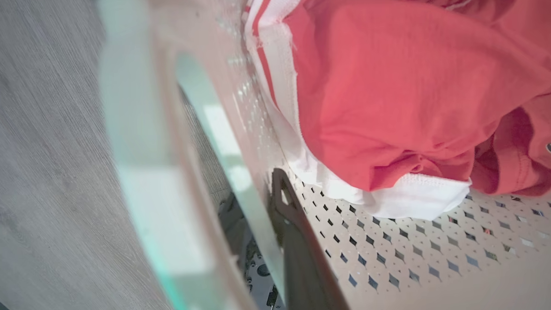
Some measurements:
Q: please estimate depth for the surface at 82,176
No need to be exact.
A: It's roughly 43 cm from the lens.
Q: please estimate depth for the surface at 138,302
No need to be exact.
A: It's roughly 55 cm from the lens.
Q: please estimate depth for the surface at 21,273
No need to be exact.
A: It's roughly 49 cm from the lens.
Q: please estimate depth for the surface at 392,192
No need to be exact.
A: It's roughly 16 cm from the lens.
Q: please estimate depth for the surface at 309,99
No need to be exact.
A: It's roughly 12 cm from the lens.
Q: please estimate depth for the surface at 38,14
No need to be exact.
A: It's roughly 32 cm from the lens.
